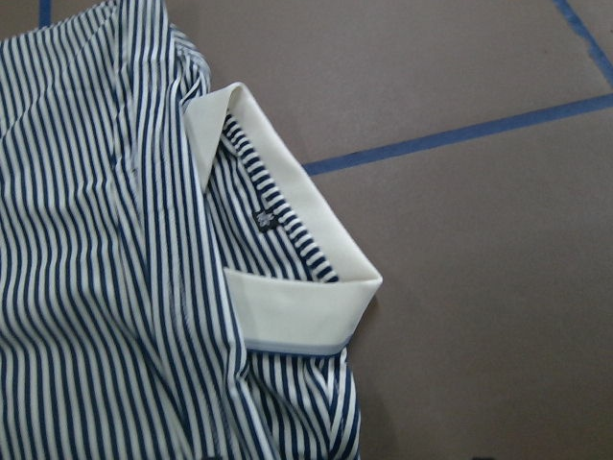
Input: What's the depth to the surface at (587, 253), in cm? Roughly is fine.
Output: 26
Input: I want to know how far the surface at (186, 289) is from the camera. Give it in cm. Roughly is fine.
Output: 23
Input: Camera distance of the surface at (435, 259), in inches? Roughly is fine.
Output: 10
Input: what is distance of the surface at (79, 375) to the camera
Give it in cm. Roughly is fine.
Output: 24
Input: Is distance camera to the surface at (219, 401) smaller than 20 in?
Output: yes
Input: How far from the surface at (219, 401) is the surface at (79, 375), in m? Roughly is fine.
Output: 0.08
